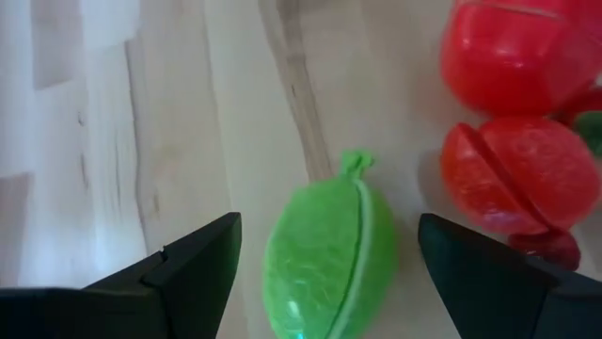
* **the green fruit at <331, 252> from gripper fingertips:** 0.010 m
